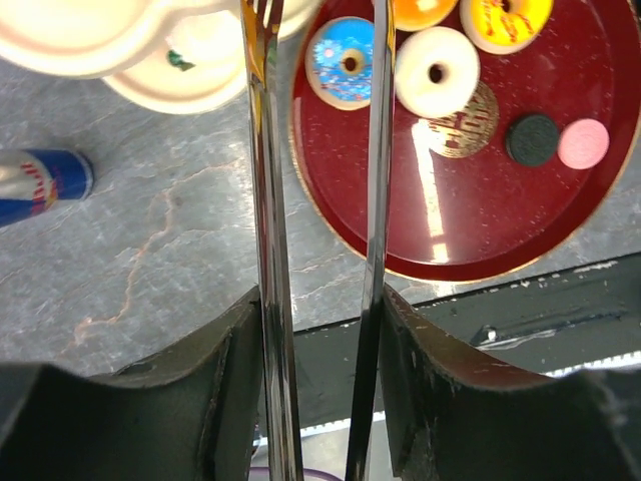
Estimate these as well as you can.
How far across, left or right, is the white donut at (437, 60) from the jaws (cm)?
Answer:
9.1 centimeters to the right.
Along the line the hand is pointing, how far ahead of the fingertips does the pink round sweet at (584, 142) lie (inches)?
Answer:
8.4 inches.
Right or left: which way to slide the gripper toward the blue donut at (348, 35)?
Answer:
It's right for the blue donut at (348, 35).
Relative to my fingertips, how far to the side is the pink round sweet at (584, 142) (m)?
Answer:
Close to 0.237 meters to the right.
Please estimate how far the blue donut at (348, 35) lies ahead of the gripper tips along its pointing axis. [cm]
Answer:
About 23.3 centimeters, forward only.
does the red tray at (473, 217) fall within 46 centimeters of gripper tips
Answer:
Yes
